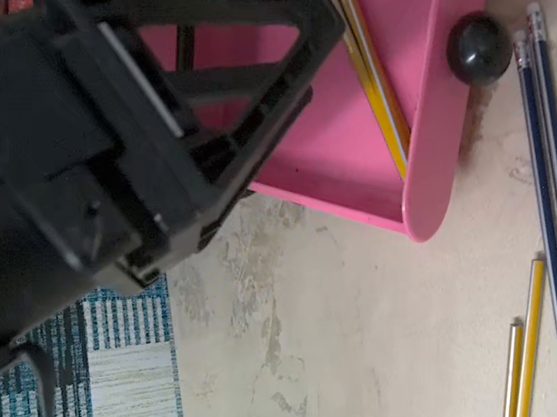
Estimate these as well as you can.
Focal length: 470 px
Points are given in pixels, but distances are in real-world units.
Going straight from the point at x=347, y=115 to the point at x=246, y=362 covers 34.3 cm.
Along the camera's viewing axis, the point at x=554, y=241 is 21.5 cm out.
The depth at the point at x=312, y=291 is 43.2 cm.
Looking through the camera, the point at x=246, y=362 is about 55.7 cm away.
